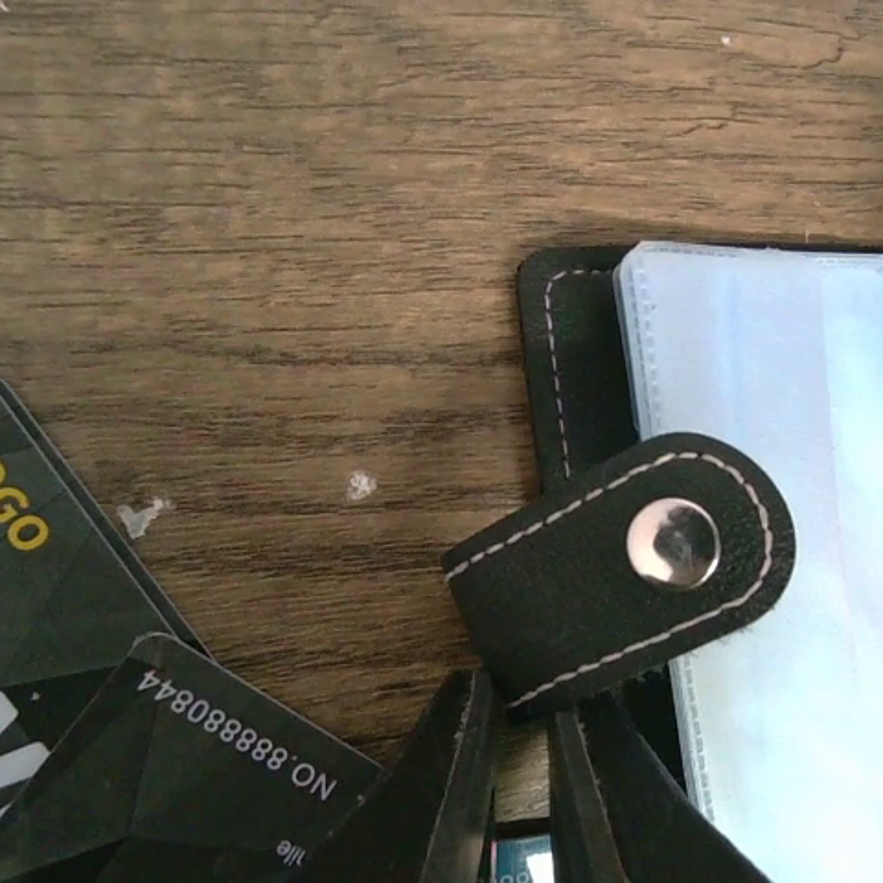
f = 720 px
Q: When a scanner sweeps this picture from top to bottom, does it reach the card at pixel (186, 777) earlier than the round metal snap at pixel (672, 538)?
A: No
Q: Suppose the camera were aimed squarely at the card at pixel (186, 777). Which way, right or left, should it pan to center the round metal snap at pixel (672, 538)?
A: Right
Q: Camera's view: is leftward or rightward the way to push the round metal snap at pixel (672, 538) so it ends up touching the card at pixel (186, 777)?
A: Leftward
